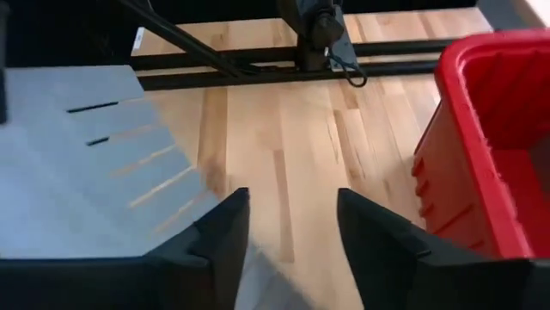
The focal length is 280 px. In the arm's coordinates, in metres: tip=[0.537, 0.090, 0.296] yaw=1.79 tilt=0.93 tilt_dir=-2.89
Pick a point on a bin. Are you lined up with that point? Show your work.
Bin: at (482, 168)
Where the gripper would land, going straight down: (291, 292)
Error right in the image ≈ 0.149 m
Error up in the image ≈ 0.064 m
Image right, in the arm's axes = (cos(yaw), sin(yaw)) = (cos(1.79), sin(1.79)) = (-0.217, 0.976)
Image up, in the arm's axes = (-sin(yaw), cos(yaw)) = (-0.976, -0.217)
Move = error right × image right + error up × image up = 0.149 × (-0.217, 0.976) + 0.064 × (-0.976, -0.217) = (-0.095, 0.132) m
Target = tip + move = (0.537, 0.090) + (-0.095, 0.132) = (0.442, 0.222) m
Distance to move = √((-0.095)² + 0.132²) = 0.163 m
Lined up (within 0.02 m)? 0.163 ≥ 0.02, so no
